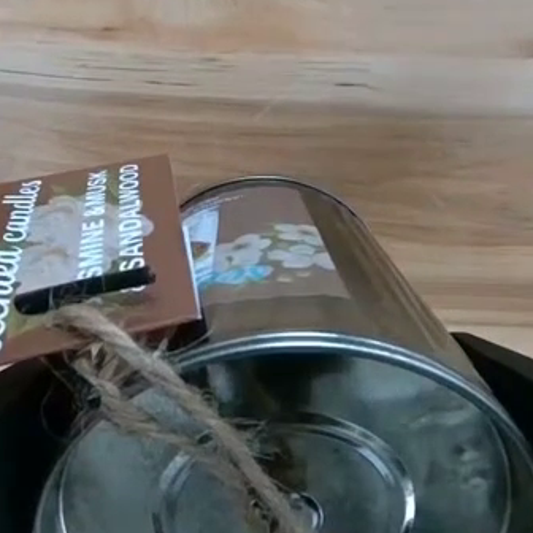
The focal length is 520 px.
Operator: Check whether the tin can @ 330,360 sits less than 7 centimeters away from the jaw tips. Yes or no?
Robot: yes
